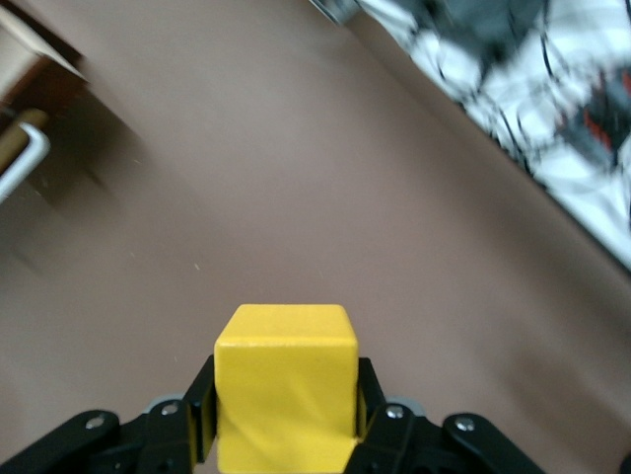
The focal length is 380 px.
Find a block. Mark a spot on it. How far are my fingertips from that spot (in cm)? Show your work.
Where the fingertips would meet: pixel (292, 377), depth ≈ 16.4 cm
Block: pixel (286, 357), depth ≈ 13.1 cm
Forward = object depth − fingertip depth = 13.1 − 16.4 = -3.3 cm
Right of the fingertips ≈ 0.0 cm
Down from the fingertips ≈ -1.9 cm
Distance = √(forward² + right² + down²) = √((-3.3)² + 0.0² + (-1.9)²) = 3.8 cm
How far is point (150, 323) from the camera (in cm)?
58.9
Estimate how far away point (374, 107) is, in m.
0.581
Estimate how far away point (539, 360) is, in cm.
57.5
